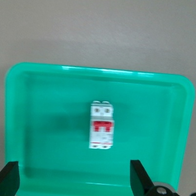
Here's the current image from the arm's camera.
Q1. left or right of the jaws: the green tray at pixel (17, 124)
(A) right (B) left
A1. B

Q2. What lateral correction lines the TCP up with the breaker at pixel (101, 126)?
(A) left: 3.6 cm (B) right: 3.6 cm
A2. B

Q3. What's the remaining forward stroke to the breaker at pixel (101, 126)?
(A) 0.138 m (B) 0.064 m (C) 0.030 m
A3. A

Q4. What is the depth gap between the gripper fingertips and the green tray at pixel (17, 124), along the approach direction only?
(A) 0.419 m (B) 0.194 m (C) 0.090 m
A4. B

